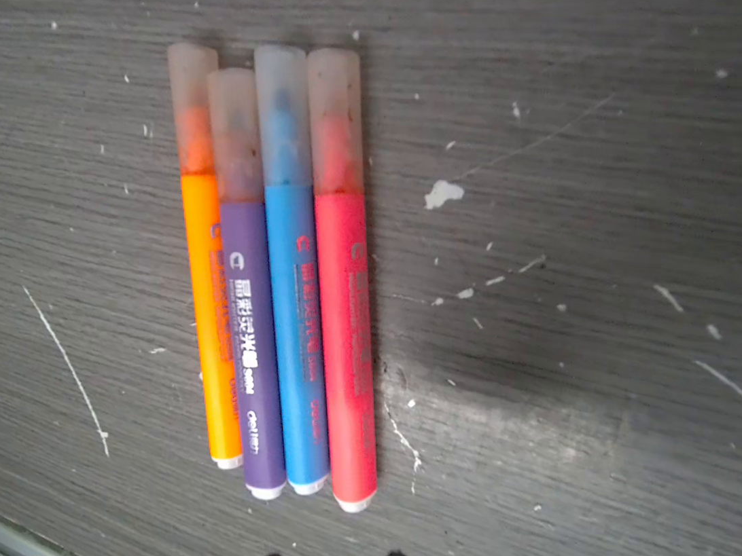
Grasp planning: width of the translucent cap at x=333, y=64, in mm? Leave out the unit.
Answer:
14
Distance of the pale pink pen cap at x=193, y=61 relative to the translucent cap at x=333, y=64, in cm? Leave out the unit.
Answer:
4
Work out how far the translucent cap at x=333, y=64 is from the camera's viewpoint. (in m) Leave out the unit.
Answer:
0.13
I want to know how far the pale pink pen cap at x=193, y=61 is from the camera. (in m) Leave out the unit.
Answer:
0.14
